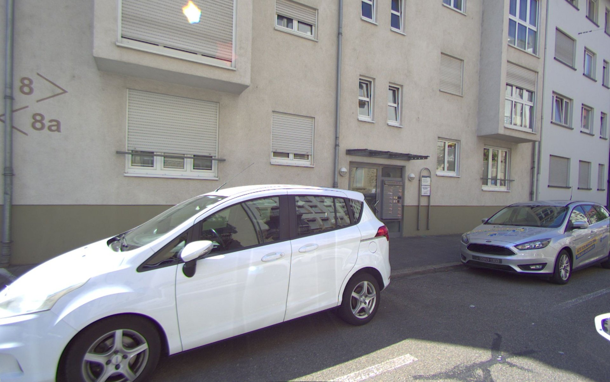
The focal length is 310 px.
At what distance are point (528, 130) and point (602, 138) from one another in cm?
1075

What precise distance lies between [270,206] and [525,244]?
498 cm

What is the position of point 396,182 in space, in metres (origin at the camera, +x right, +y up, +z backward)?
(2.84, 0.32, -9.90)

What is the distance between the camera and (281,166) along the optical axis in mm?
7931

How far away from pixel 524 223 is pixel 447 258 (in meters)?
1.72

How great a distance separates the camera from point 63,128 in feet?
19.0

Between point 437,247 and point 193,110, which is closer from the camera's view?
point 193,110

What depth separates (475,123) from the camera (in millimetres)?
11601

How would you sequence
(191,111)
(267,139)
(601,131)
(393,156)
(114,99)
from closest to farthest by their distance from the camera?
(114,99)
(191,111)
(267,139)
(393,156)
(601,131)

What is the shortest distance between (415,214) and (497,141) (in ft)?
17.1

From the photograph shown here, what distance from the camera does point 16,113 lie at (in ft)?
18.0

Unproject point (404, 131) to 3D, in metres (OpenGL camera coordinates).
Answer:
(3.09, 1.89, -9.96)

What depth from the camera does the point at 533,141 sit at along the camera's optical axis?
13.7 metres

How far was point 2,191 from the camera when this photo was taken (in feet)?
17.4

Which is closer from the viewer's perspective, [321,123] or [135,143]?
[135,143]

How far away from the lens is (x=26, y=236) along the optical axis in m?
5.61

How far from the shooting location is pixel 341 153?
347 inches

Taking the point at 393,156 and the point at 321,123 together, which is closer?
the point at 321,123

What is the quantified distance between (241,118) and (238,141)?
518 mm

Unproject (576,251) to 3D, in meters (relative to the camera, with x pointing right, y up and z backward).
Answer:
(5.11, -1.06, -5.95)

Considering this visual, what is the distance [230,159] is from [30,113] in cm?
363

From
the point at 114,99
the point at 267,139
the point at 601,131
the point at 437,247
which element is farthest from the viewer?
the point at 601,131

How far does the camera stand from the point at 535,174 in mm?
13745
